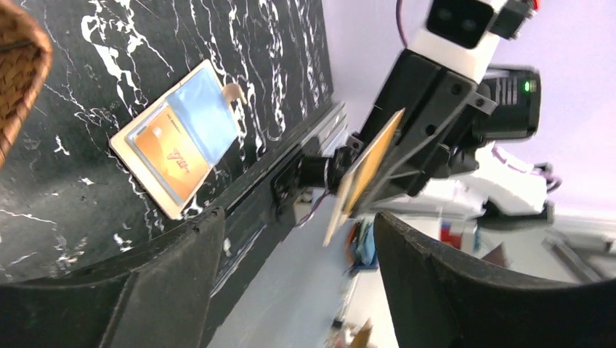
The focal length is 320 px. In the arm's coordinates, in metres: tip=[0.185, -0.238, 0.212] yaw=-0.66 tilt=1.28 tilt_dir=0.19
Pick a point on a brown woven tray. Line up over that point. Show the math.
Brown woven tray: pixel (26, 54)
Spot straight below the gripper: (54, 191)
Offset right in the image ≈ -0.041 m
Offset up in the image ≈ 0.080 m
Image right, in the arm's axes = (cos(yaw), sin(yaw)) = (cos(-0.66), sin(-0.66)) = (0.790, -0.613)
Image up, in the arm's axes = (-sin(yaw), cos(yaw)) = (0.613, 0.790)
Move = offset right × image right + offset up × image up = -0.041 × (0.790, -0.613) + 0.080 × (0.613, 0.790) = (0.017, 0.088) m
Target = tip + move = (0.185, -0.238) + (0.017, 0.088) = (0.202, -0.150) m
Length of the move = √(0.017² + 0.088²) = 0.090 m
Lined up before moving (within 0.02 m)? 0.090 ≥ 0.02, so no
